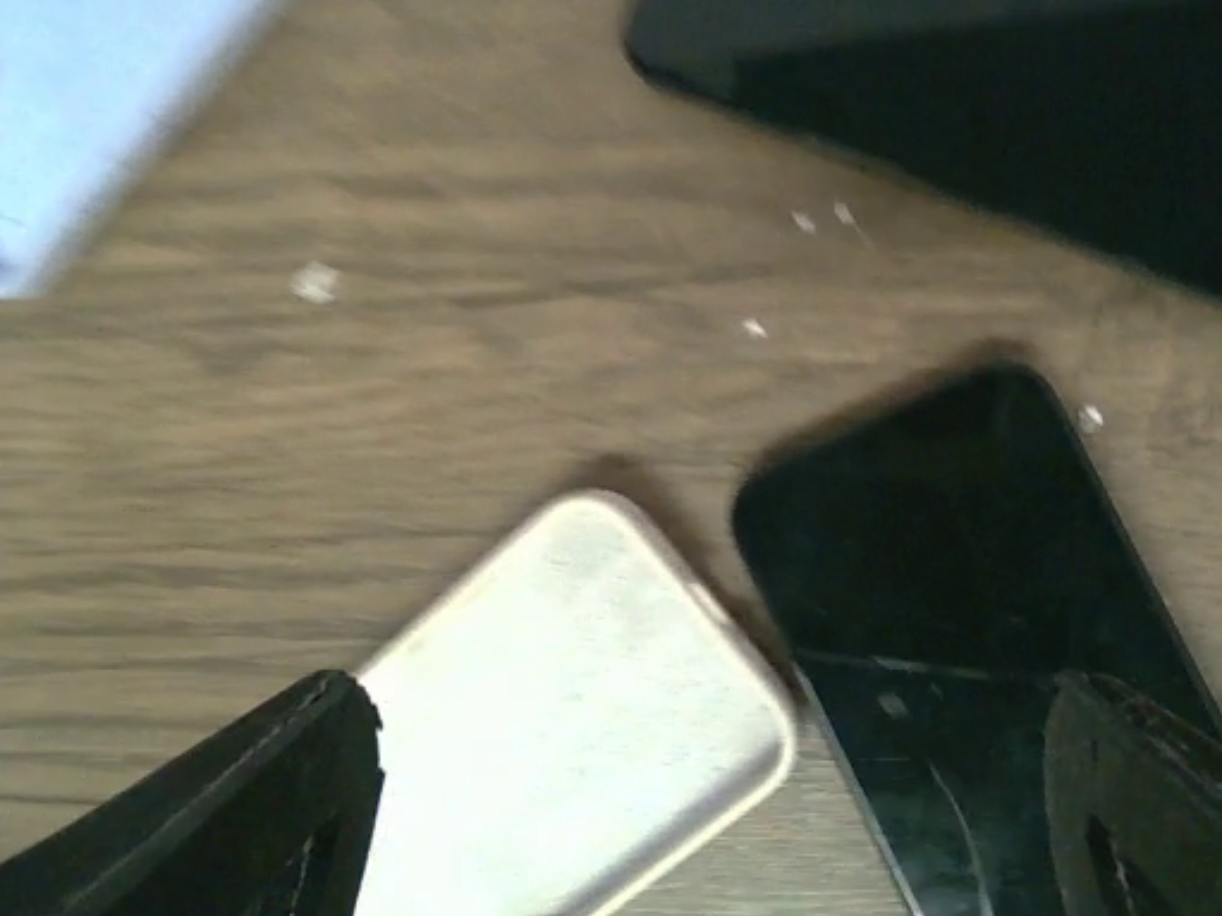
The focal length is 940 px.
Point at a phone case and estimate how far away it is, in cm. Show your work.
Pixel: (587, 718)
Opposite edges: (411, 628), (622, 899)
Size in pixels = √((622 - 411)² + (899 - 628)²) = 343 px
Physical size ≈ 7.7 cm
Depth = focal length · physical size / size in pixels = 940 · 7.7 / 343 = 21.1 cm
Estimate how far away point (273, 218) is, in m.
0.225
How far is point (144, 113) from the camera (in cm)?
22.7
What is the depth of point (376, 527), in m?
0.222
